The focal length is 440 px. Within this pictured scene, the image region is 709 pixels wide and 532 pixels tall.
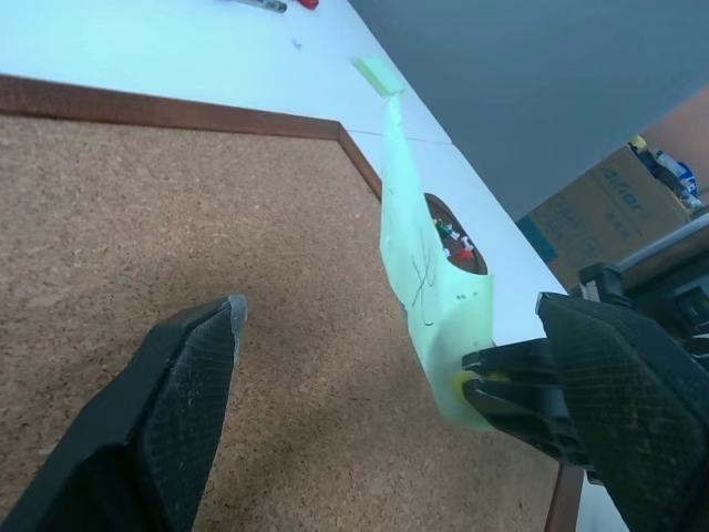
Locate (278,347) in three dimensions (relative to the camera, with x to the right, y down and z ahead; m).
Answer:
(-0.029, 0.030, 0.167)

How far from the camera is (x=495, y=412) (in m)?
0.11

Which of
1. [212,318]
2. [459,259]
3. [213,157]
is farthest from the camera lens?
[459,259]

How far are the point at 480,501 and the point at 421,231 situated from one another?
0.14 meters

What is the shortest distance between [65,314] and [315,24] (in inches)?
17.86

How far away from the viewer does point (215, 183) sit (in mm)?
195

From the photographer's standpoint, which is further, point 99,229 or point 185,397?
point 99,229

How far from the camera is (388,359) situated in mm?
209

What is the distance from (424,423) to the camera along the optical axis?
0.659 feet

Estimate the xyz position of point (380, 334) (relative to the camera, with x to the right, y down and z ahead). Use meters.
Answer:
(0.013, 0.032, 0.216)

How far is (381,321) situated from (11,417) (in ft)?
0.51

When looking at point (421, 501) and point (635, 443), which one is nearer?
point (635, 443)

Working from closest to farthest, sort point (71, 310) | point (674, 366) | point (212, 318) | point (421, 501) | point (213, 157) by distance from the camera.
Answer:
1. point (674, 366)
2. point (212, 318)
3. point (71, 310)
4. point (421, 501)
5. point (213, 157)

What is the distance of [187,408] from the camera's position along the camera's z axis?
0.07 meters

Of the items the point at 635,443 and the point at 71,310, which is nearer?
the point at 635,443

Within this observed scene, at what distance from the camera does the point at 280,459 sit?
14.2cm

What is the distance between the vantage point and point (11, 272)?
119 millimetres

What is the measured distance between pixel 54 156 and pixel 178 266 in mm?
55

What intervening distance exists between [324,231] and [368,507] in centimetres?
13.4

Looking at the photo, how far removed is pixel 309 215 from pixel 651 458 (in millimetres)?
190

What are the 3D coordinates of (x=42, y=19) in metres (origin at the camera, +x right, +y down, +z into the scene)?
(-0.139, -0.113, 0.191)

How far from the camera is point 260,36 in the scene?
0.35 metres

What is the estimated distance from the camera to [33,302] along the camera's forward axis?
11.8 cm
